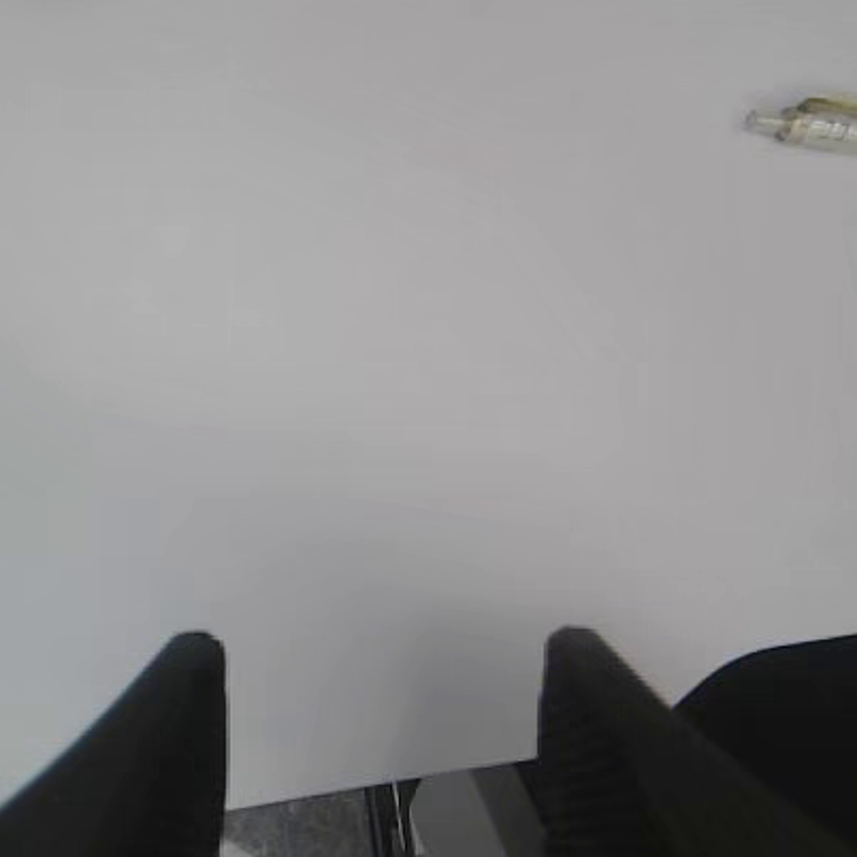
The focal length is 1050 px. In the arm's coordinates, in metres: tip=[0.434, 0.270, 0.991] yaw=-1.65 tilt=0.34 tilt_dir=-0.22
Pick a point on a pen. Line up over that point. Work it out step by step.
Pen: pixel (836, 124)
Where the gripper would land: (342, 506)
Gap right in the image ≈ 0.158 m
Gap up in the image ≈ 0.125 m
Image right, in the arm's axes = (cos(yaw), sin(yaw)) = (cos(-1.65), sin(-1.65)) = (-0.079, -0.997)
Image up, in the arm's axes = (-sin(yaw), cos(yaw)) = (0.997, -0.079)
Move = gap right * image right + gap up * image up = 0.158 * (-0.079, -0.997) + 0.125 * (0.997, -0.079) = (0.112, -0.167) m
New position = tip + move = (0.434, 0.270) + (0.112, -0.167) = (0.546, 0.103) m
Distance to move = sqrt(0.112^2 + (-0.167)^2) = 0.201 m
Lined up before moving (within 0.02 m)? 0.201 >= 0.02, so no
